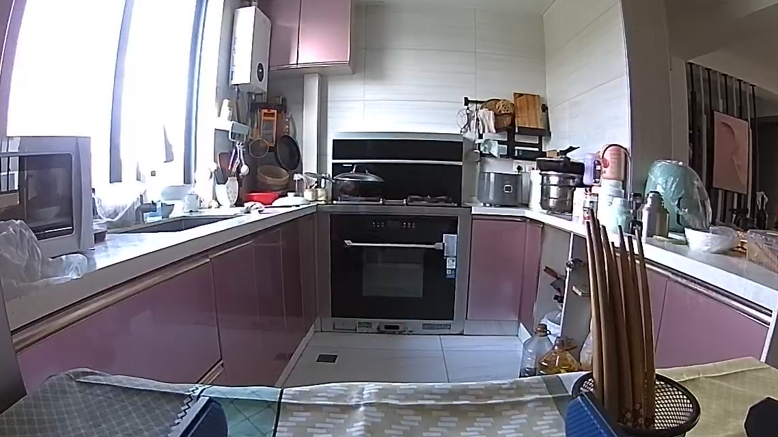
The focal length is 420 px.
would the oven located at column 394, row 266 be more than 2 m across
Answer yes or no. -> No.
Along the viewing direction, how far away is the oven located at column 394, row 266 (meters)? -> Roughly 2.50 m.
